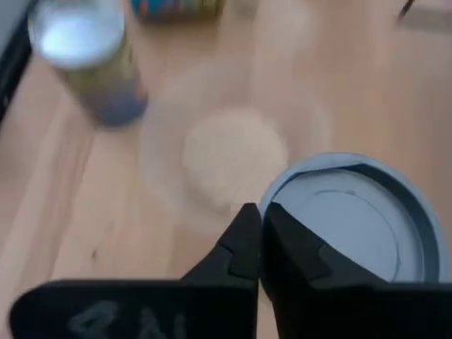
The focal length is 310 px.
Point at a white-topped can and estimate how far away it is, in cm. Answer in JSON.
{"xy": [76, 27], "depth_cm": 21.8}
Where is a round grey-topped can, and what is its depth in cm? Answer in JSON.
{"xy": [350, 198], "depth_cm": 11.8}
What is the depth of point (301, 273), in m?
0.062
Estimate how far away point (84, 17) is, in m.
0.222
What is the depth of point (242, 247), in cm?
7.1
